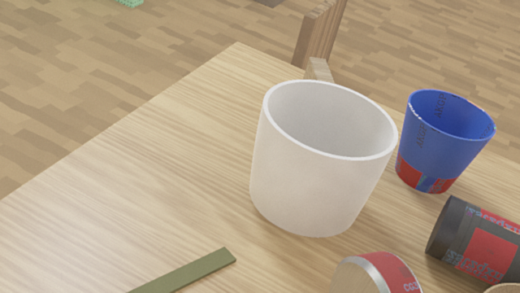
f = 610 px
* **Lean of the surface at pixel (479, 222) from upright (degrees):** 69
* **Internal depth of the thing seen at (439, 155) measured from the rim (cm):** 8.3
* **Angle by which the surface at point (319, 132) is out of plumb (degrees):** 5
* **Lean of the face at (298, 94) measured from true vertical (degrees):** 2
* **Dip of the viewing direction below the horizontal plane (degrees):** 35
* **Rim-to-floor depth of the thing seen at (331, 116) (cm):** 9.3
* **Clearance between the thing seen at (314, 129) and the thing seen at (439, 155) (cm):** 5.2
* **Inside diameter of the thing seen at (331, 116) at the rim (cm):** 11.9
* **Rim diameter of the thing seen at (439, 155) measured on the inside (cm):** 9.1
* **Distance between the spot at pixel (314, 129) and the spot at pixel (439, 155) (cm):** 13.1
